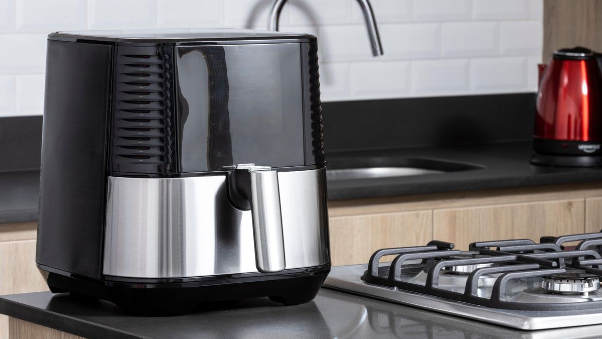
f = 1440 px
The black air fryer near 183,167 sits 5.6 feet from the camera.
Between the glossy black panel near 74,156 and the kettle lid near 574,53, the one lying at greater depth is the kettle lid.
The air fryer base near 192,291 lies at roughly 5.6 feet from the camera.
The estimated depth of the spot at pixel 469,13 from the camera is 13.5 feet.
